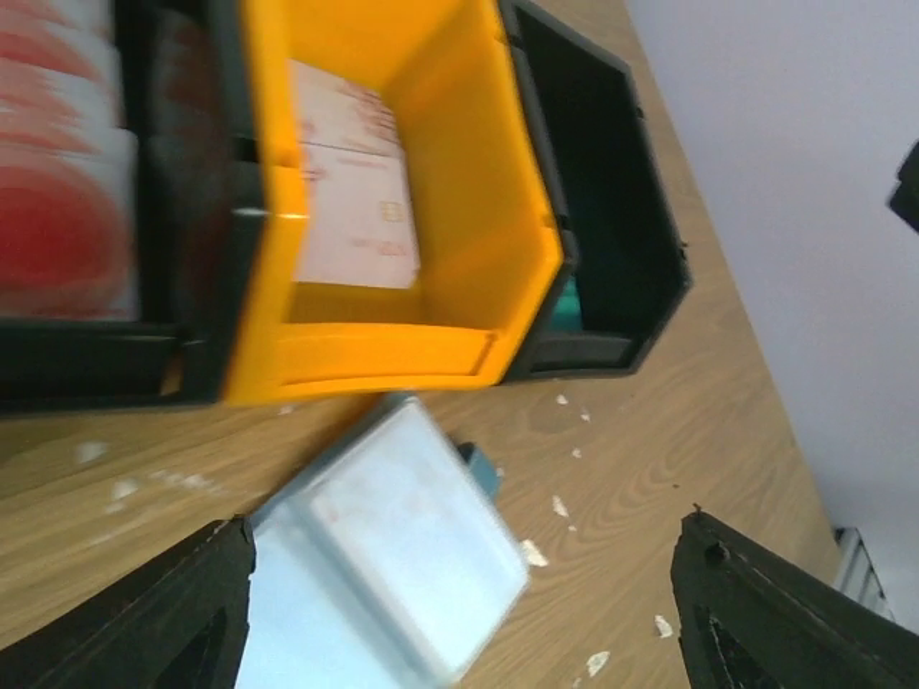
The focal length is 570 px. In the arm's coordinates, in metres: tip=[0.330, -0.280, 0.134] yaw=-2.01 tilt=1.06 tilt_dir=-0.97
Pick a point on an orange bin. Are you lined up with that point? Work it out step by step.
Orange bin: at (435, 56)
Spot straight below the gripper: (210, 574)
Offset right in the picture ≈ 0.047 m
Offset up in the picture ≈ 0.219 m
Picture right, in the arm's axes = (cos(yaw), sin(yaw)) = (cos(-2.01), sin(-2.01)) = (-0.425, -0.905)
Picture up, in the arm's axes = (-sin(yaw), cos(yaw)) = (0.905, -0.425)
Move = offset right × picture right + offset up × picture up = 0.047 × (-0.425, -0.905) + 0.219 × (0.905, -0.425) = (0.178, -0.136) m
New position = tip + move = (0.330, -0.280) + (0.178, -0.136) = (0.508, -0.416) m
Length of the move = √(0.178² + (-0.136)²) = 0.224 m
Lined up (within 0.02 m)? 0.224 ≥ 0.02, so no
